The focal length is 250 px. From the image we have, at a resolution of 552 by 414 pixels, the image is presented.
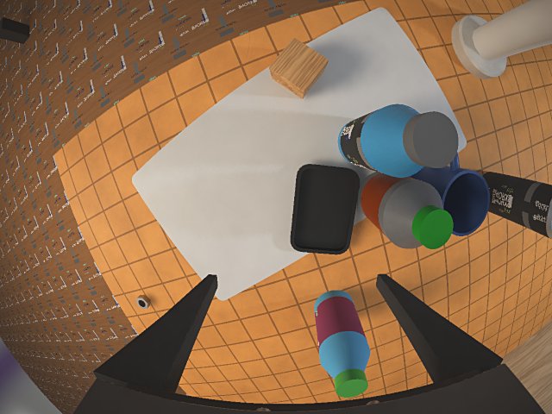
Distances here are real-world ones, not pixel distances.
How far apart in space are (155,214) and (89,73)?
1.182m

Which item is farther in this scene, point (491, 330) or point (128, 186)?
point (491, 330)

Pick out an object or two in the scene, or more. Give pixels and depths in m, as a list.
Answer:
- nut [143,304]: 0.332 m
- bottle [392,141]: 0.136 m
- block [297,67]: 0.212 m
- tray [323,209]: 0.280 m
- mug [460,195]: 0.242 m
- can [521,201]: 0.178 m

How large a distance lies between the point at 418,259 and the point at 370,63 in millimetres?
249

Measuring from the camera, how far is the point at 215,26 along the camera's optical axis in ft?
2.740

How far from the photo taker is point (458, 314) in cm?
31.0

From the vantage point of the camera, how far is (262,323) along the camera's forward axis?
0.327 metres

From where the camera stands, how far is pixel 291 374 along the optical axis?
35.0 centimetres

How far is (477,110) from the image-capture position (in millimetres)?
242

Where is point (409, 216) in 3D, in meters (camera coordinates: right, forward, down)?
(0.100, 0.173, 0.007)

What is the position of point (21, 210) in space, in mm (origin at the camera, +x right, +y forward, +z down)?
(-1732, 1106, 21)

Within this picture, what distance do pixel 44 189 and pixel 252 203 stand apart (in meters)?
1.542

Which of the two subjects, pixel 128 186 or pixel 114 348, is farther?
pixel 114 348

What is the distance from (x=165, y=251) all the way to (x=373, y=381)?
0.404m

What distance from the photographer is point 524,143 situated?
0.242 m

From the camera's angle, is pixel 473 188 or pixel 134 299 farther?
pixel 134 299

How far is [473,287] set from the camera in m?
0.298

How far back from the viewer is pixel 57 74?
0.896 metres
